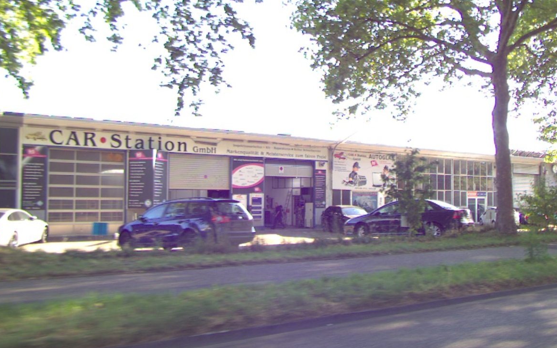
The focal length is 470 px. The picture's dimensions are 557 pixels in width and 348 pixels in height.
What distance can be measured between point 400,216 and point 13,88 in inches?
482

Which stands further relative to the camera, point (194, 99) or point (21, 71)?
point (21, 71)

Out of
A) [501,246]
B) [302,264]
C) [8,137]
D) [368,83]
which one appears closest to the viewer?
[302,264]

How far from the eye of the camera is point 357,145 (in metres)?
31.0

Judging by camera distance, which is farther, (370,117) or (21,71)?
(370,117)

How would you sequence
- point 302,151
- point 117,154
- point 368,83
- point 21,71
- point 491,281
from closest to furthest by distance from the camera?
point 491,281 < point 21,71 < point 368,83 < point 117,154 < point 302,151

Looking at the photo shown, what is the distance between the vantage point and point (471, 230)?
14565 millimetres

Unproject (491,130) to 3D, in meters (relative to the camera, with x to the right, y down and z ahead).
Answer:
(6.84, -1.33, 15.11)

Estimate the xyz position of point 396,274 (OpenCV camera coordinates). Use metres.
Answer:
(1.92, 1.57, 7.63)

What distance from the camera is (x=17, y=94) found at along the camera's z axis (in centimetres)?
1456

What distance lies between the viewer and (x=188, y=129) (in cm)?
2473

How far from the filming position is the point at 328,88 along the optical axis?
50.0 feet

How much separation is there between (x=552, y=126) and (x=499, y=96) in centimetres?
1413

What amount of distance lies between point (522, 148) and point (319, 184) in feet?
72.6

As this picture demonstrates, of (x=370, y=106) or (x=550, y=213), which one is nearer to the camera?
(x=550, y=213)

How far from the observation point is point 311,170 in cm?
2924

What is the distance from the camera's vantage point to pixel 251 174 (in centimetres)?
2702

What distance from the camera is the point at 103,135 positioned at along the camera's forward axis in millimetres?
23003

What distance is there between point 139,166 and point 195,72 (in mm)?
11408

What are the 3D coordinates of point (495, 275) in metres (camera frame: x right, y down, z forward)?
(3.62, 1.63, 7.83)

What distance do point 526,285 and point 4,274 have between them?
854cm

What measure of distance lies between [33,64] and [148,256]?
852 cm

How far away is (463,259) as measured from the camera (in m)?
8.87
